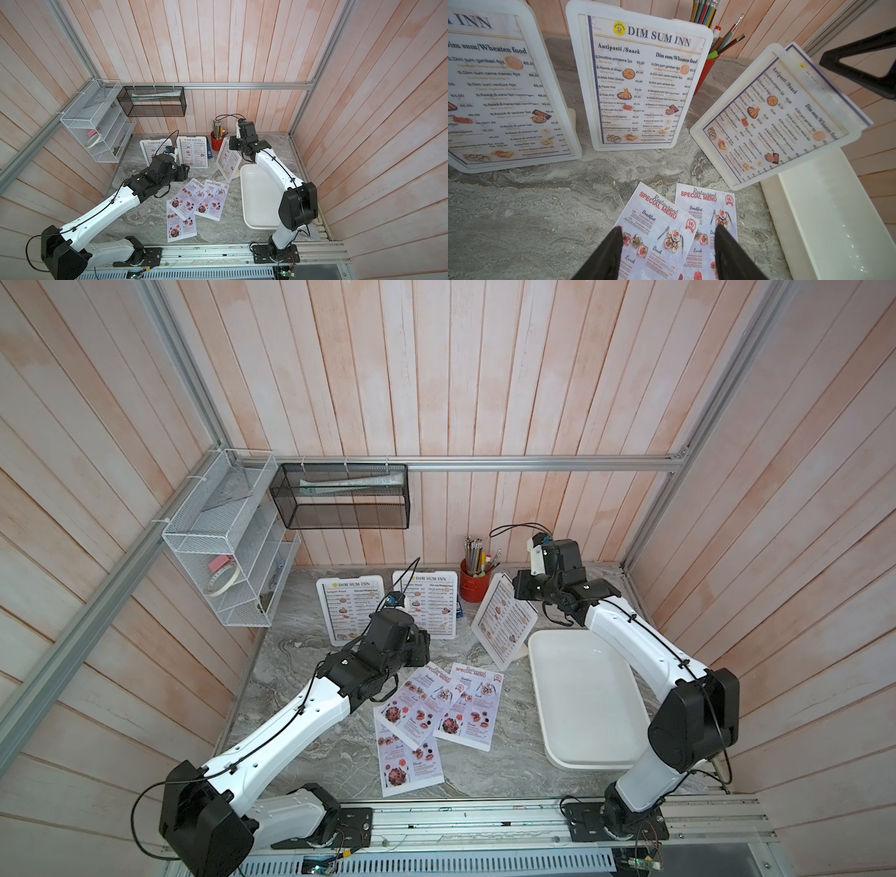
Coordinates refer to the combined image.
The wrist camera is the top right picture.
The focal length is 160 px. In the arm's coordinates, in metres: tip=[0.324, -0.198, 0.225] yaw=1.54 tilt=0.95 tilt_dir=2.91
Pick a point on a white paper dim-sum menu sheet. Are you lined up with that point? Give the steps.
White paper dim-sum menu sheet: at (787, 109)
Where the gripper would land, going straight down: (637, 227)
Offset right in the image ~ 0.194 m
Offset up in the image ~ 0.147 m
Image right, in the arm's axes = (cos(yaw), sin(yaw)) = (cos(1.54), sin(1.54)) = (0.031, 1.000)
Image up, in the arm's axes = (-sin(yaw), cos(yaw)) = (-1.000, 0.031)
Move = offset right * image right + offset up * image up = 0.194 * (0.031, 1.000) + 0.147 * (-1.000, 0.031) = (-0.141, 0.199) m
Target = tip + move = (0.324, -0.198) + (-0.141, 0.199) = (0.183, 0.001) m
Distance to move = sqrt((-0.141)**2 + 0.199**2) = 0.244 m
Lined up (within 0.02 m)? 0.244 >= 0.02, so no
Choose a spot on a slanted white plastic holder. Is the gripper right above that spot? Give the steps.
Slanted white plastic holder: at (716, 154)
Where the gripper would land, going straight down: (637, 227)
Offset right in the image ~ 0.160 m
Offset up in the image ~ 0.133 m
Image right, in the arm's axes = (cos(yaw), sin(yaw)) = (cos(1.54), sin(1.54)) = (0.031, 1.000)
Image up, in the arm's axes = (-sin(yaw), cos(yaw)) = (-1.000, 0.031)
Move = offset right * image right + offset up * image up = 0.160 * (0.031, 1.000) + 0.133 * (-1.000, 0.031) = (-0.128, 0.164) m
Target = tip + move = (0.324, -0.198) + (-0.128, 0.164) = (0.196, -0.034) m
Distance to move = sqrt((-0.128)**2 + 0.164**2) = 0.208 m
Lined up (within 0.02 m)? 0.208 >= 0.02, so no
